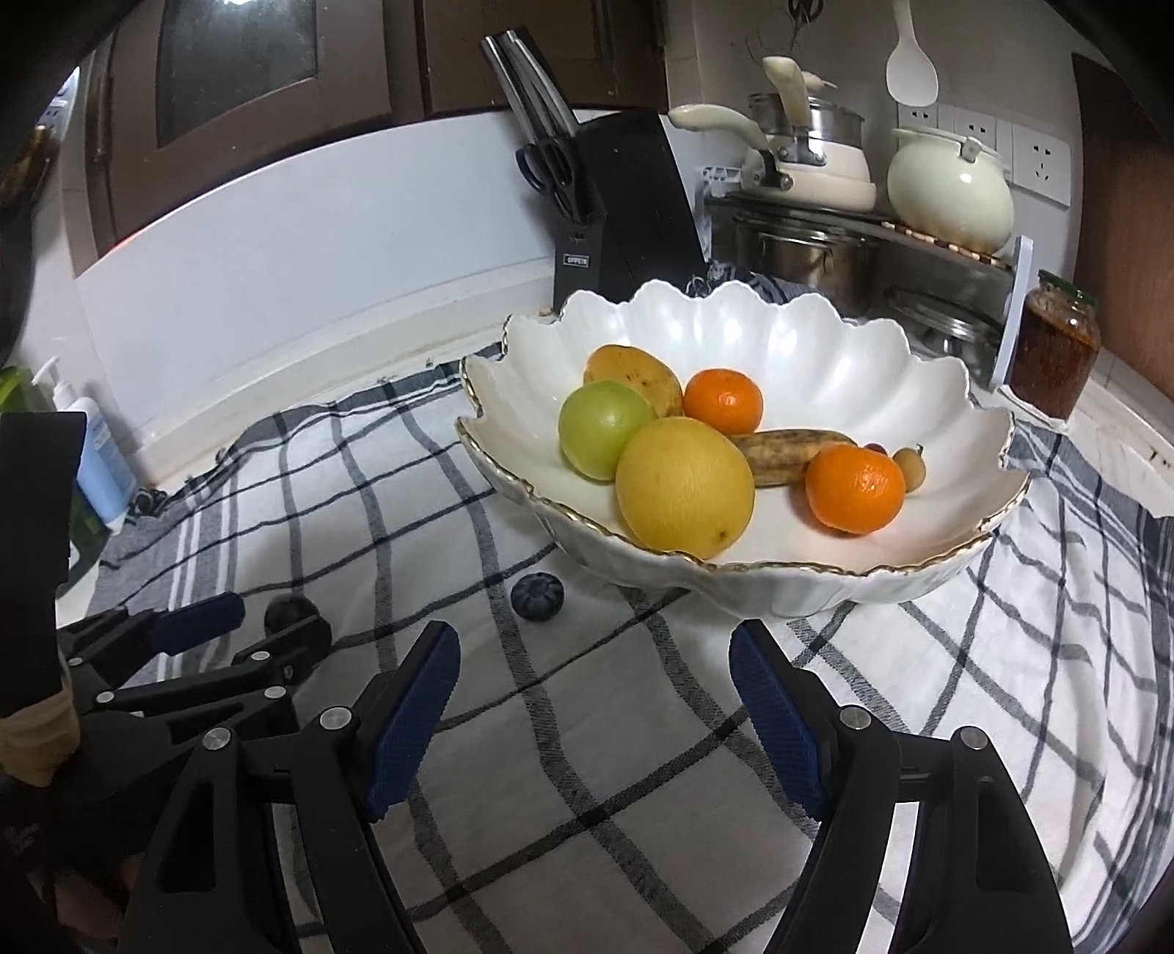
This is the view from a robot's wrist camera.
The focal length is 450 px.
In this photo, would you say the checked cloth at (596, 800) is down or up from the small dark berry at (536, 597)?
Down.

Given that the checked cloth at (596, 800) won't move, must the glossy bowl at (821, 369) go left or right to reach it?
Left.

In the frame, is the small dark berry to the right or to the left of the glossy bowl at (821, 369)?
Left.

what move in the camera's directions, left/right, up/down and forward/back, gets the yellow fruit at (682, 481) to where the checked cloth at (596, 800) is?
Left by 3.0 centimetres; down by 10.4 centimetres; back by 3.4 centimetres.

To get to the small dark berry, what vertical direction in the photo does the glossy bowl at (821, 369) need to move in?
Down.

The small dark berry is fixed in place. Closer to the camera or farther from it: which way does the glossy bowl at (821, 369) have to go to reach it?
Closer.

